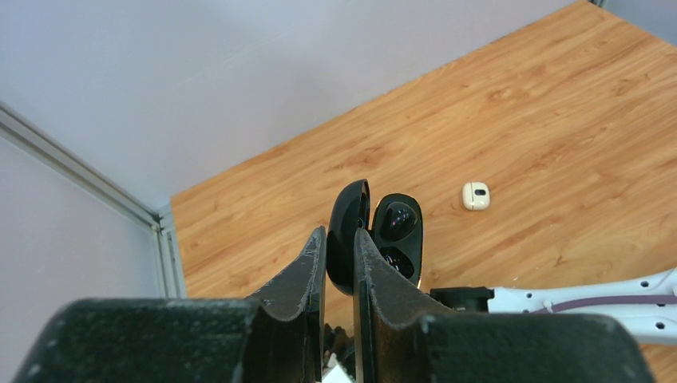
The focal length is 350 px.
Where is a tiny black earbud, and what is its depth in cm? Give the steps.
Position in the image: (401, 219)
Edge pixels: (395, 240), (404, 203)
Span in pixels = √((404 − 395)² + (240 − 203)²) = 38 px
Real span ≈ 1.7 cm
Depth = focal length × real span ÷ span in pixels = 350 × 1.7 ÷ 38 = 15.7 cm
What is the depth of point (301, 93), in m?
0.716
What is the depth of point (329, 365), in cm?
39.2
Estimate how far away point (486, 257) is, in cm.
56.6
